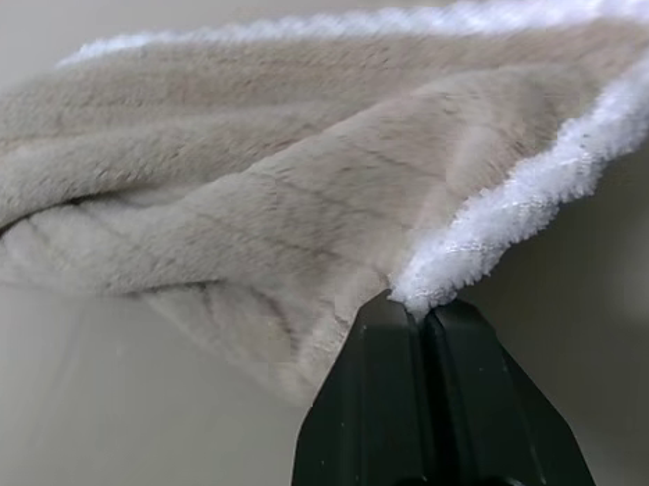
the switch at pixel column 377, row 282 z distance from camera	Switch not visible.
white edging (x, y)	column 524, row 196
